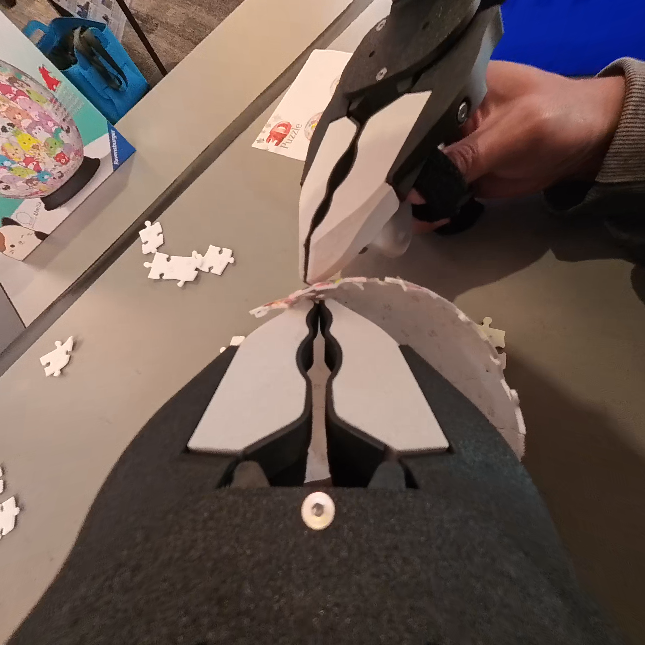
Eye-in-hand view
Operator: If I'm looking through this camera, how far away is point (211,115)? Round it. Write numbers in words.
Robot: thirteen inches
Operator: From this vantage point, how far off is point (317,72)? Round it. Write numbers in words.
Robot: twelve inches
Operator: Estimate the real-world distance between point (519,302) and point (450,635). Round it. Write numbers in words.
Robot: eight inches
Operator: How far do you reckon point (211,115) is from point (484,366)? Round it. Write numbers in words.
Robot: sixteen inches
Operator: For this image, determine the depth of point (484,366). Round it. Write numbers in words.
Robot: five inches
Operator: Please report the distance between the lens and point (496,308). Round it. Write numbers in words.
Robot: eight inches
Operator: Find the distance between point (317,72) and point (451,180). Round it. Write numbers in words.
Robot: eleven inches
